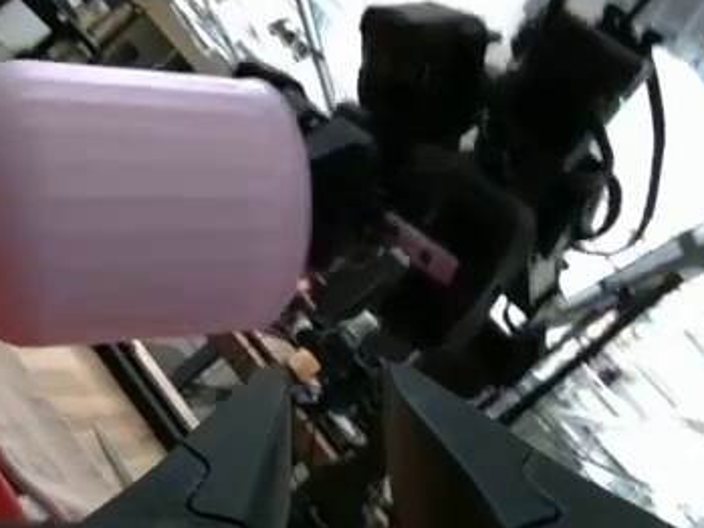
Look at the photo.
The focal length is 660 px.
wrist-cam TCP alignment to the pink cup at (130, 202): 2.1 inches to the left, 0.6 inches up
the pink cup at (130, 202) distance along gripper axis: 3.2 inches
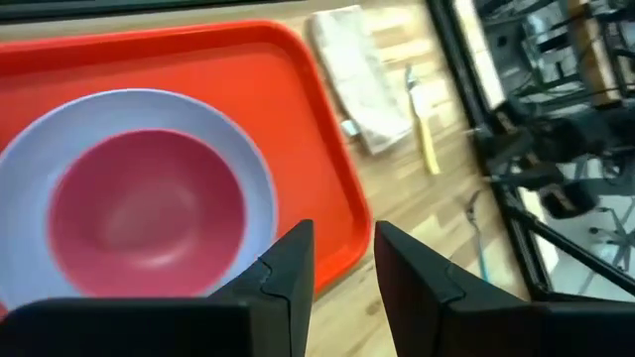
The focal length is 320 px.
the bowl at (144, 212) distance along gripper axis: 7.4 inches
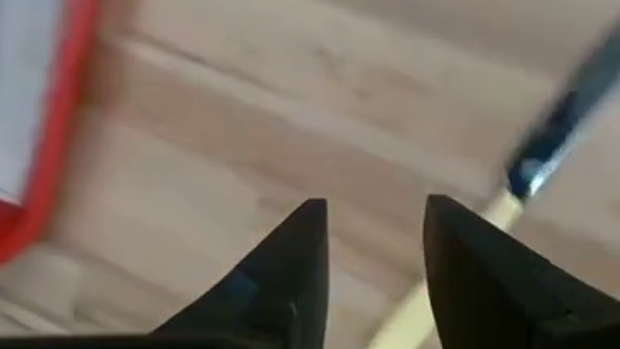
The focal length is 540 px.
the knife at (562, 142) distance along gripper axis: 4.9 inches
